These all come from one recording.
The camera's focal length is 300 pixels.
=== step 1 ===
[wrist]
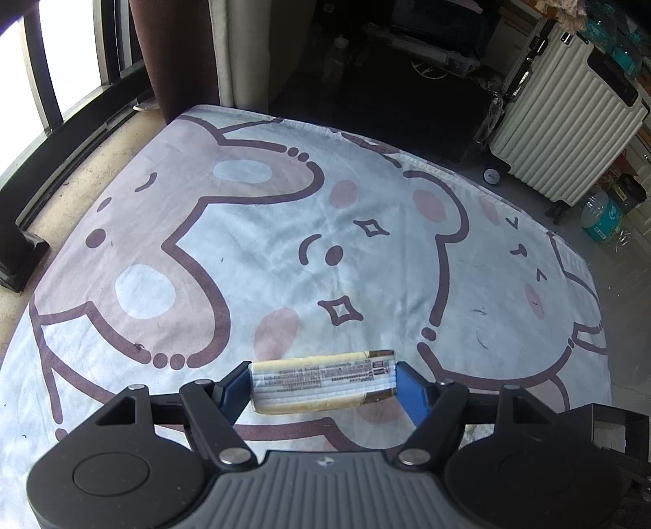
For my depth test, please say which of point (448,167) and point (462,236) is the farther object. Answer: point (448,167)
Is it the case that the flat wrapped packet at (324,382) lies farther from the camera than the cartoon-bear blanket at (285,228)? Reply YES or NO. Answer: NO
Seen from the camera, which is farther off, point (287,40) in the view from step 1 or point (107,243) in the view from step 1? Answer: point (287,40) in the view from step 1
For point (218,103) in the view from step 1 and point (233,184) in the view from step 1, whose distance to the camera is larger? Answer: point (218,103) in the view from step 1
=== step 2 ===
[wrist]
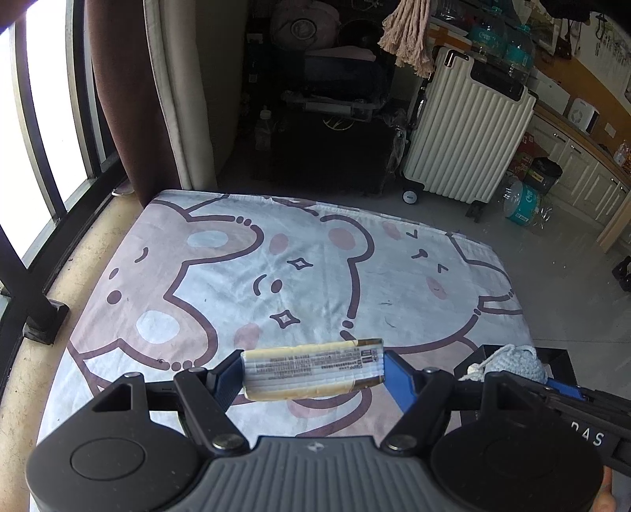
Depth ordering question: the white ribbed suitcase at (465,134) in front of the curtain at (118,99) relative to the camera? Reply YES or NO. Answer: NO
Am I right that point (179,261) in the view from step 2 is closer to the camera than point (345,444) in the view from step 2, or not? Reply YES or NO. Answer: NO
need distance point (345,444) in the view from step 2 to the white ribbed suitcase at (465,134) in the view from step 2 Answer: 94.8 centimeters
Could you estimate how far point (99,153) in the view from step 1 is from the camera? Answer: 36.8 centimeters
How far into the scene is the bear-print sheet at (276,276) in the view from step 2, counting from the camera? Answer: 41.6 centimeters
